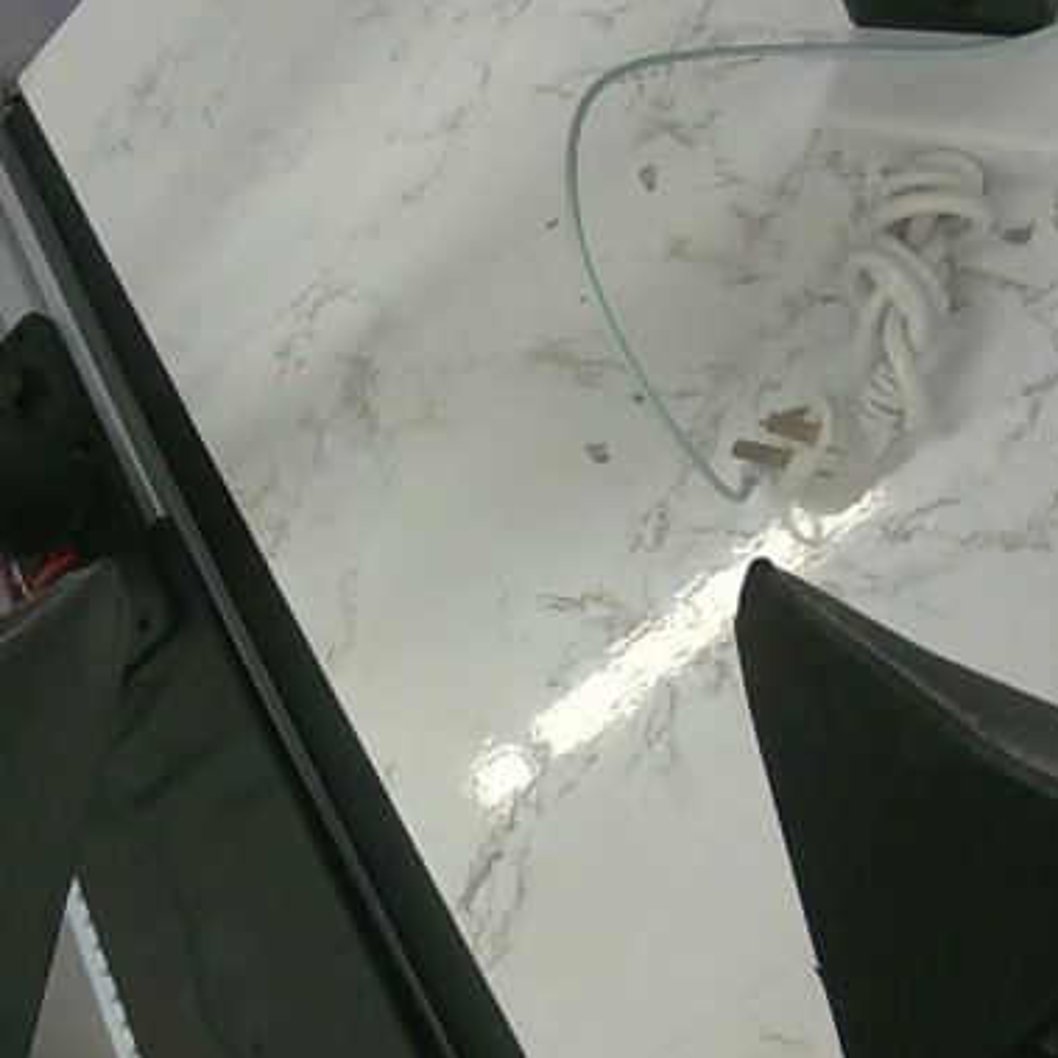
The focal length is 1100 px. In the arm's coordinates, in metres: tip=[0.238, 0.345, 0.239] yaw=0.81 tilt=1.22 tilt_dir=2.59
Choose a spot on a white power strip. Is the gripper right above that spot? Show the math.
White power strip: at (1034, 113)
Where the gripper would land: (797, 695)
Gap right in the picture ≈ 0.091 m
Gap up in the picture ≈ 0.158 m
Picture right, in the arm's axes = (cos(yaw), sin(yaw)) = (cos(0.81), sin(0.81)) = (0.689, 0.724)
Picture up, in the arm's axes = (-sin(yaw), cos(yaw)) = (-0.724, 0.689)
Move = gap right · picture right + gap up · picture up = 0.091 · (0.689, 0.724) + 0.158 · (-0.724, 0.689) = (-0.052, 0.175) m
Target = tip + move = (0.238, 0.345) + (-0.052, 0.175) = (0.186, 0.520) m
Length of the move = √((-0.052)² + 0.175²) = 0.183 m
Lined up (within 0.02 m)? 0.183 ≥ 0.02, so no
